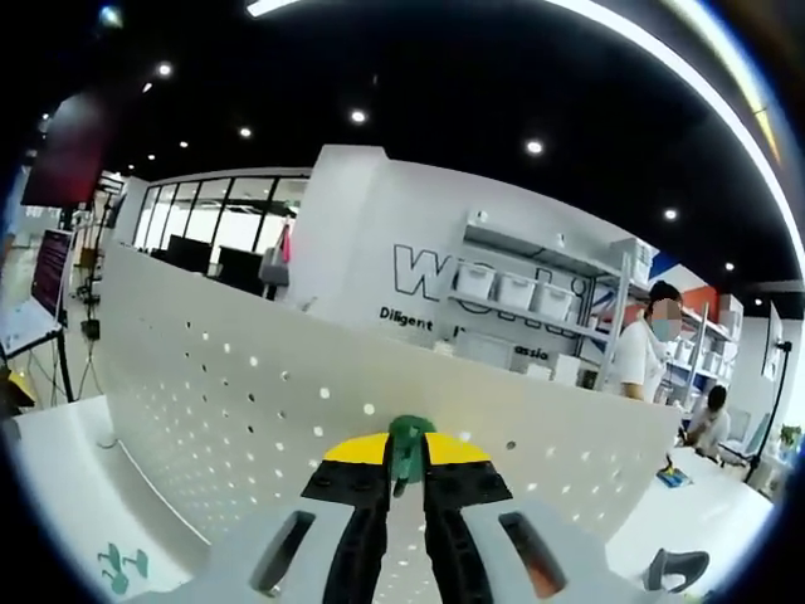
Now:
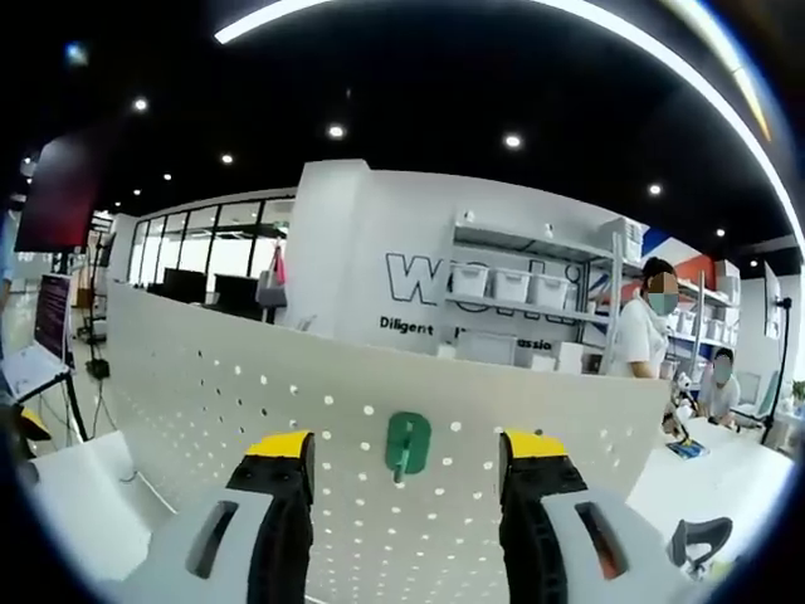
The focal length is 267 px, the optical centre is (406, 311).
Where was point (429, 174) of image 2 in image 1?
[447, 170]
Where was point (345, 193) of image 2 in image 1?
[360, 179]
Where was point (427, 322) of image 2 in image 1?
[427, 318]
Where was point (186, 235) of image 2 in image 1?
[196, 205]
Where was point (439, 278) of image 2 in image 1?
[445, 275]
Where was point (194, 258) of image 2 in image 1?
[201, 228]
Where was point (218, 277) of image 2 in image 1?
[223, 249]
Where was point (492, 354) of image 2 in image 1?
[489, 357]
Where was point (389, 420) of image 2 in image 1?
[390, 424]
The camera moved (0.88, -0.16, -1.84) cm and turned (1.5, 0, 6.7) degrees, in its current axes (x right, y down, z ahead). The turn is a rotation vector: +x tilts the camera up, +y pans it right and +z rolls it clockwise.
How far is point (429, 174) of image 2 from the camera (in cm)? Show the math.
Match in image 1: (447, 170)
Lens distortion: too large to triangulate
Depth ≈ 258.8 cm
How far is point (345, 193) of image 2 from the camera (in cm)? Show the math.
Match in image 1: (360, 179)
Lens distortion: too large to triangulate
Depth ≈ 245.8 cm
